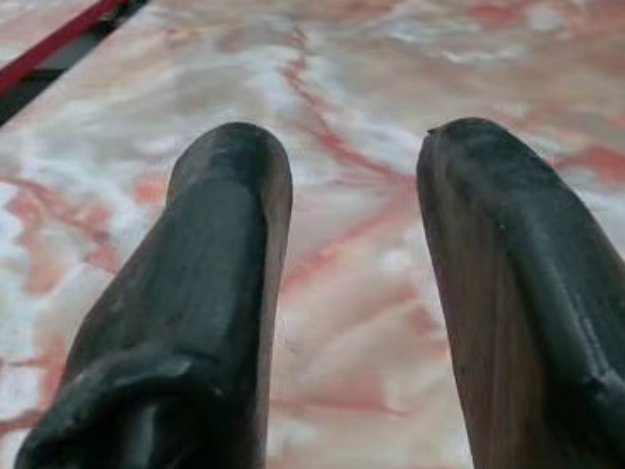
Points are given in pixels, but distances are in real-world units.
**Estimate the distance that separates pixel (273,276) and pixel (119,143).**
38.5 cm

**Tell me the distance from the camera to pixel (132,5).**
85.2 cm

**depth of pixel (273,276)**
7.2 cm

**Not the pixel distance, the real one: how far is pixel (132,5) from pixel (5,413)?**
69.7 cm

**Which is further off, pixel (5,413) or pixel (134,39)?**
pixel (134,39)

